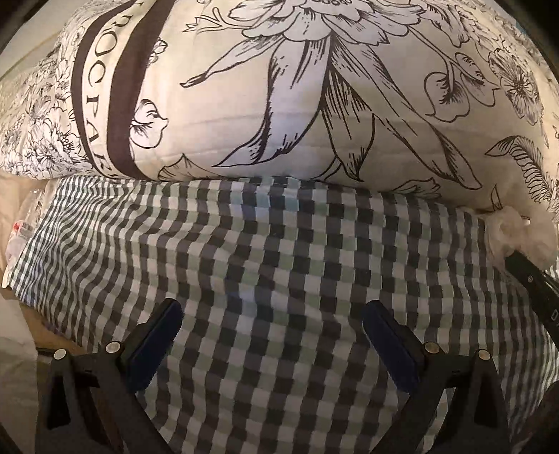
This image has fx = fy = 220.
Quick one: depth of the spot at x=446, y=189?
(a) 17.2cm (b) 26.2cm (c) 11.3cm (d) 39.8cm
(c)

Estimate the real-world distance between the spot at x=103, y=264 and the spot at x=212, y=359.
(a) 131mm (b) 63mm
(a)

